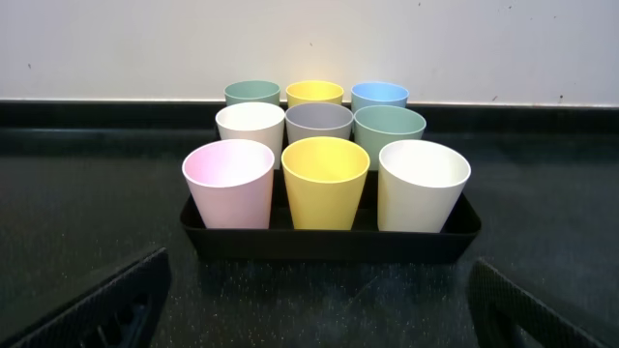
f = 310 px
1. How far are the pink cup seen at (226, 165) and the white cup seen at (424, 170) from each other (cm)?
18.7 cm
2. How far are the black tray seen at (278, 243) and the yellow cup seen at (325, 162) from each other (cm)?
8.9 cm
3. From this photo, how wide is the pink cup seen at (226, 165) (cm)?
Probably around 6.7 cm.
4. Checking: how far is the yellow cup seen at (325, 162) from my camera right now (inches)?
I'd estimate 12.0 in.
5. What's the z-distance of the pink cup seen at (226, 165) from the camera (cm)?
That's 29.3 cm.
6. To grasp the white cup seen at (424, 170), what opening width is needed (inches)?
That'd be about 2.6 in.
